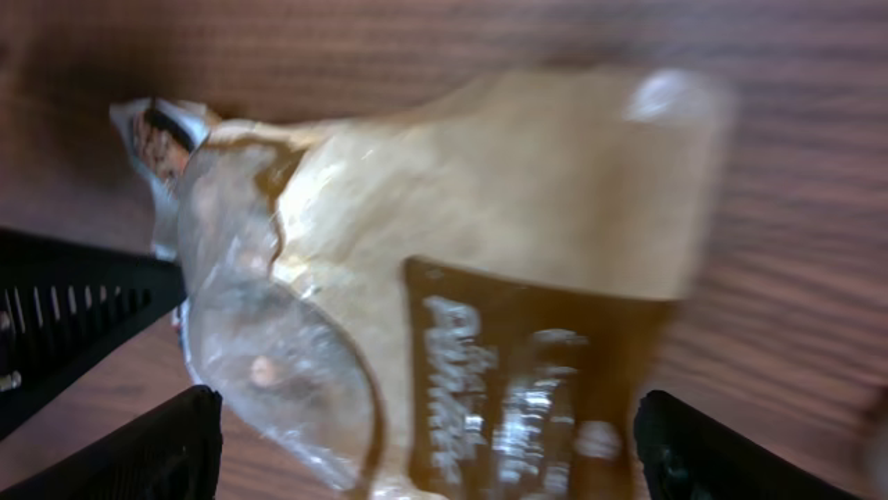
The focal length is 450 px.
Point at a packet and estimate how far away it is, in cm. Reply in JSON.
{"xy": [439, 252], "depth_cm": 17.0}
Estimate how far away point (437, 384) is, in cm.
18.0
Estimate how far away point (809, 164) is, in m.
0.13
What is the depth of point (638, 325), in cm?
16.2
